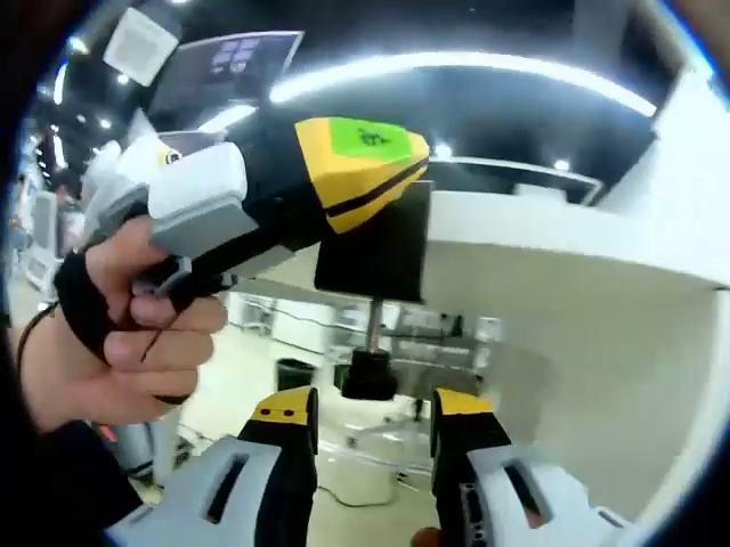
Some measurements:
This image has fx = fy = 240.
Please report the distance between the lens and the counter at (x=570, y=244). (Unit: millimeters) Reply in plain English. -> The camera sees the counter at (x=570, y=244) at a depth of 80 mm.
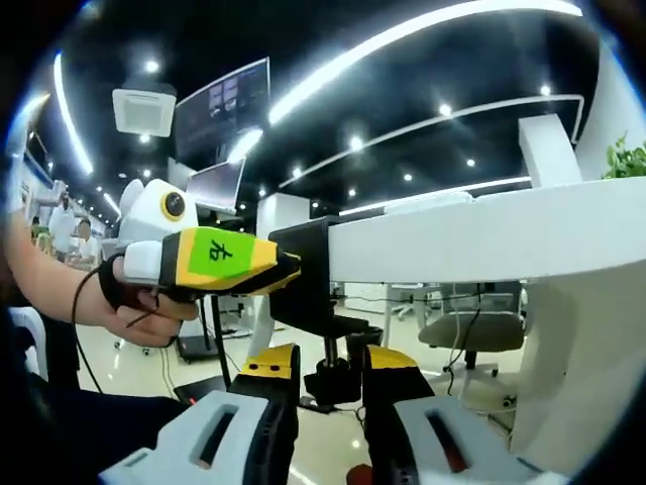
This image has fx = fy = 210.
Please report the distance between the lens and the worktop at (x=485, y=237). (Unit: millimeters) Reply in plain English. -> The camera sees the worktop at (x=485, y=237) at a depth of 52 mm.
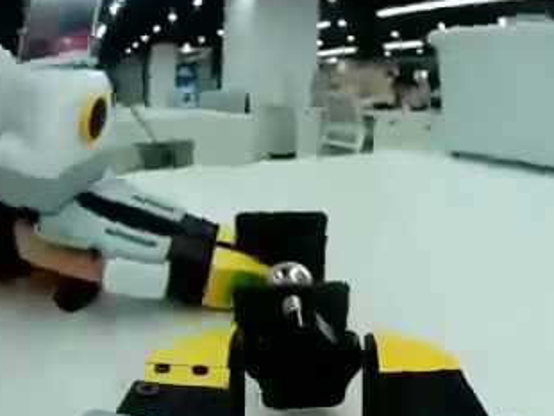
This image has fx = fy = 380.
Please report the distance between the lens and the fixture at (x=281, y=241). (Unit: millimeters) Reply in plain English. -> The camera sees the fixture at (x=281, y=241) at a depth of 208 mm.
